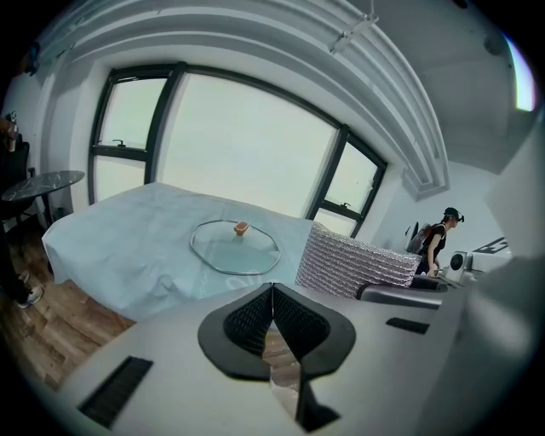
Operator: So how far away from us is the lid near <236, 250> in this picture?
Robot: About 15.4 inches
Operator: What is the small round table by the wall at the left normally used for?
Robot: Setting things on
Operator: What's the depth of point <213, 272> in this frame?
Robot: About 10.9 inches
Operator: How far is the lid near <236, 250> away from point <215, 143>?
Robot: About 42.8 inches
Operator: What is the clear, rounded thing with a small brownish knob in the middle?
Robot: It looks like a glass pot lid.
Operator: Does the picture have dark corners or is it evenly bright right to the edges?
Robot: The corners are dark, with the scene shown inside a rounded fisheye view.
